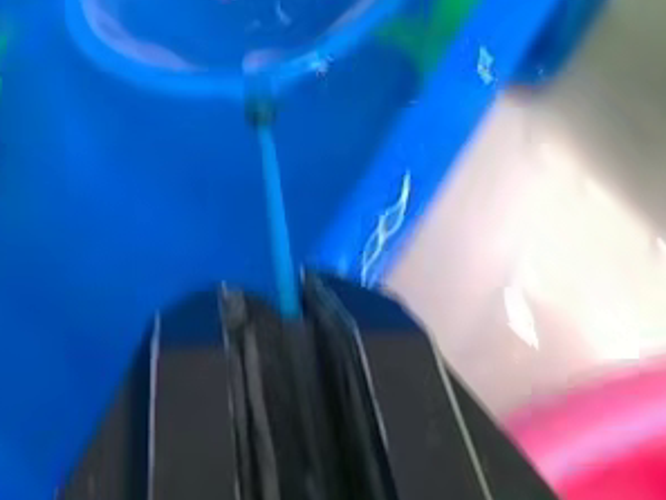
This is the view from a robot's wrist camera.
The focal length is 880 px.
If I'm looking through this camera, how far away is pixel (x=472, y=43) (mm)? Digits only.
127
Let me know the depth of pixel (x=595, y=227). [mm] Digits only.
213
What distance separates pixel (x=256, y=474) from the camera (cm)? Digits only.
6.4
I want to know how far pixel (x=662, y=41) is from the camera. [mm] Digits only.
220
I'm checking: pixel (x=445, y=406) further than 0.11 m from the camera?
no
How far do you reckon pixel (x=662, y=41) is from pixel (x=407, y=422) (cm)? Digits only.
18.1
